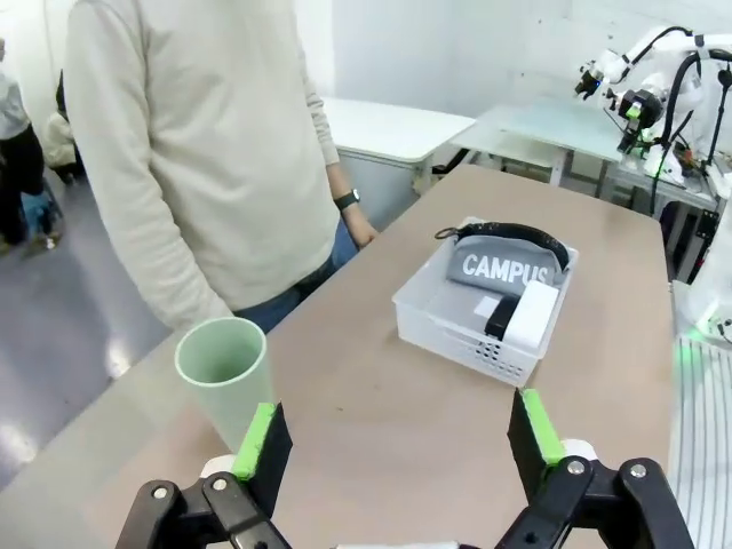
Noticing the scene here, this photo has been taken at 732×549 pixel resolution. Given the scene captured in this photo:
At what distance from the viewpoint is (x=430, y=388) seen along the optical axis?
526mm

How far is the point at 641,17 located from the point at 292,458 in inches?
142.96

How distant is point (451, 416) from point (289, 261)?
37.5 cm

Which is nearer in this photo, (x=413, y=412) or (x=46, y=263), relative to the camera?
(x=413, y=412)

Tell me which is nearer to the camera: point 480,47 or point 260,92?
point 260,92

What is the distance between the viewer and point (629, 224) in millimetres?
878

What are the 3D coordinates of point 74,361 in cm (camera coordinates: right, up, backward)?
(-145.3, -40.2, -167.2)

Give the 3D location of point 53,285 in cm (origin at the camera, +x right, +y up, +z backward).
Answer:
(-203.6, -2.8, -214.1)

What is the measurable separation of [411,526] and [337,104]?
1756 mm

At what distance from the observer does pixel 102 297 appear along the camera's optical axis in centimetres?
205.4

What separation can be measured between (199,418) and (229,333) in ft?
0.543

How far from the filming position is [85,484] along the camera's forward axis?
118.2 cm

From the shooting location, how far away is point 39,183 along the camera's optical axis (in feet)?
7.542

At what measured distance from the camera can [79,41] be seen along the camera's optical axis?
343 mm

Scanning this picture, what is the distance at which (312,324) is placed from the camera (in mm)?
626

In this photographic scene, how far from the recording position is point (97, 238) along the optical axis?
2.573 meters

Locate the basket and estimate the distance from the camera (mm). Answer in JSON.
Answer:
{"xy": [458, 336], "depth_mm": 525}

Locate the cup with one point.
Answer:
(225,379)

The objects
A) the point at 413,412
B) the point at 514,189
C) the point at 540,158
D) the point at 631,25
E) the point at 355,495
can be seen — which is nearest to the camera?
the point at 355,495
